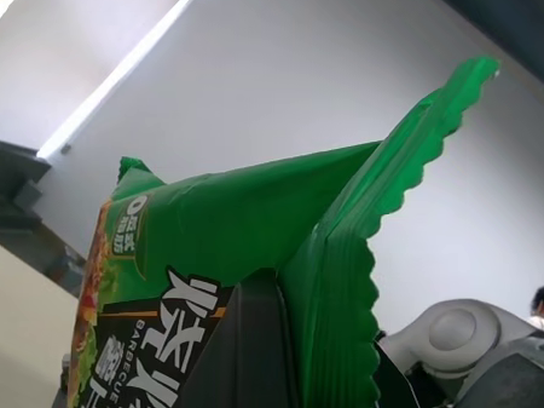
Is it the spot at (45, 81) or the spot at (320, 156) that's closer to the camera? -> The spot at (45, 81) and the spot at (320, 156) differ in depth, and the closer of them is the spot at (320, 156).
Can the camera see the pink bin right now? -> No.
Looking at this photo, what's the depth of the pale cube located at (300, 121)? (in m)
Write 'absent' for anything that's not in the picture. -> absent
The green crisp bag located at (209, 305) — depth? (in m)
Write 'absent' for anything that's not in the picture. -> The range from the camera to the green crisp bag located at (209, 305) is 0.109 m.
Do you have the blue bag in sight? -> No.
